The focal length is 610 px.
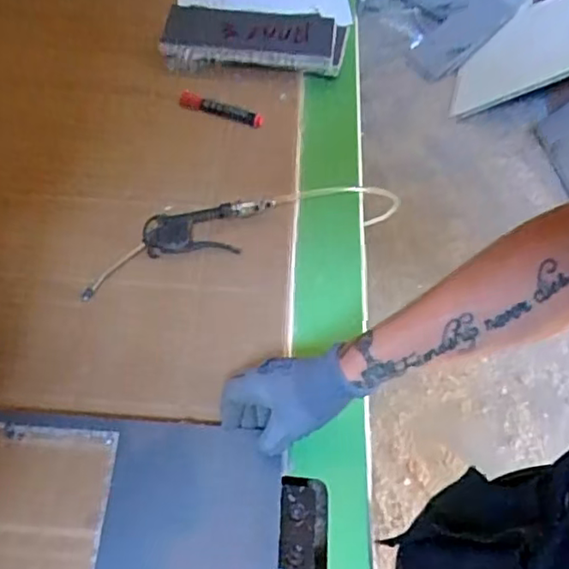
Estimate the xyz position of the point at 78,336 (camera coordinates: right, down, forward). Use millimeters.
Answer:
(-246, 62, 715)

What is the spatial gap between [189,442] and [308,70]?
22.66 inches

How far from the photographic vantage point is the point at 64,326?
2.355 feet

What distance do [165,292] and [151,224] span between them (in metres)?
0.095

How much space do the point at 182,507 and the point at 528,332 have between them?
1.200 ft

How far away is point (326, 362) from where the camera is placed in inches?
23.01

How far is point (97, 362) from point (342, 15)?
0.977 meters

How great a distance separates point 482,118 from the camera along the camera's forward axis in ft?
6.514

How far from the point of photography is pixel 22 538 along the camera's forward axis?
0.585 m

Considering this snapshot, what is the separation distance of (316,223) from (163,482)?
1.281 feet

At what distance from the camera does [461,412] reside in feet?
5.179

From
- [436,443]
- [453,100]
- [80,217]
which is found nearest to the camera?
[80,217]

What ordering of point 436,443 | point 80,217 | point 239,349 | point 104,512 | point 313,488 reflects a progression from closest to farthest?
point 104,512 → point 313,488 → point 239,349 → point 80,217 → point 436,443

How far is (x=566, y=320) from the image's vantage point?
0.481 m

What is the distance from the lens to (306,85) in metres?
0.942

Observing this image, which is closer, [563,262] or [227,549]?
[563,262]

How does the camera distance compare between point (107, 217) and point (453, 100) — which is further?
point (453, 100)

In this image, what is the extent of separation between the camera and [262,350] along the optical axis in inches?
28.49

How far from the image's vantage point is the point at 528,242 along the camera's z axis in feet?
1.602

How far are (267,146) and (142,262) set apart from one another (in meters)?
0.427

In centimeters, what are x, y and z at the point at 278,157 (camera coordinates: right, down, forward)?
(-1.1, -23.3, 111.7)

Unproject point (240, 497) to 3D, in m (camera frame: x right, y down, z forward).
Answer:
(-0.045, 0.216, 0.617)
